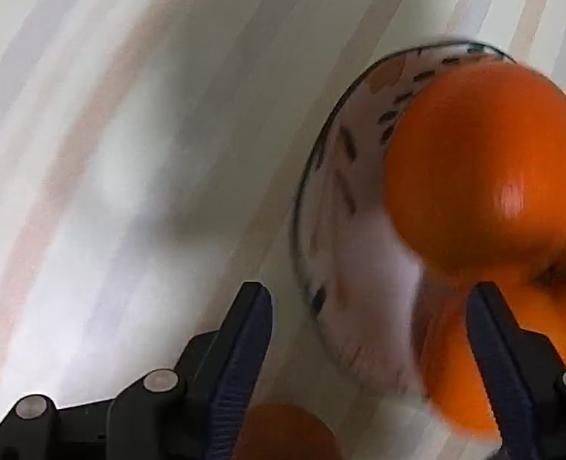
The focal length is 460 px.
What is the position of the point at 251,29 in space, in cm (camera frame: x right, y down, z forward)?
(-1.5, -8.4, 18.2)

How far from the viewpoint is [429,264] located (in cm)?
15.6

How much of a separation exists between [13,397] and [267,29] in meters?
0.195

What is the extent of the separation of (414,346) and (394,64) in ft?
0.397

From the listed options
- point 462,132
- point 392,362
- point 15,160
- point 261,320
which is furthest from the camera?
point 392,362

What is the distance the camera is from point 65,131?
0.549 feet

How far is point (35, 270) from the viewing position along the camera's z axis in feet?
0.551

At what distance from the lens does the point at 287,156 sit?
0.190 metres

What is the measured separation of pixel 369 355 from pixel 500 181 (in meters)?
0.089

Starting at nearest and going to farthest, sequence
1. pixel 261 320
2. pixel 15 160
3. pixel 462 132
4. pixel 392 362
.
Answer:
pixel 261 320 → pixel 462 132 → pixel 15 160 → pixel 392 362

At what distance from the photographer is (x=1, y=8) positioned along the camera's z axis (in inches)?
6.09

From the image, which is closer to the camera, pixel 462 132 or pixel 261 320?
pixel 261 320

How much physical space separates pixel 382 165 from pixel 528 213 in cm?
7.3

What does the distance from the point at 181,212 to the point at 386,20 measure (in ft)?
0.419

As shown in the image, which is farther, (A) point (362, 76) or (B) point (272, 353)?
(B) point (272, 353)

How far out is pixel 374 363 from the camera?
18.0 centimetres

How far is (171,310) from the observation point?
182 mm

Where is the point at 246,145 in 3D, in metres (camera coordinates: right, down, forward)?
(-0.015, -0.034, 0.185)

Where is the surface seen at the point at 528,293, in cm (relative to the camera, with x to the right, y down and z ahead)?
(8.7, 2.5, 14.8)

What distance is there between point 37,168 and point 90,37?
0.185 ft

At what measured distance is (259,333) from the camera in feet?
0.340

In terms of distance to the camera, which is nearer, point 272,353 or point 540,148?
point 540,148

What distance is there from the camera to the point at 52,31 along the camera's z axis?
16.2cm
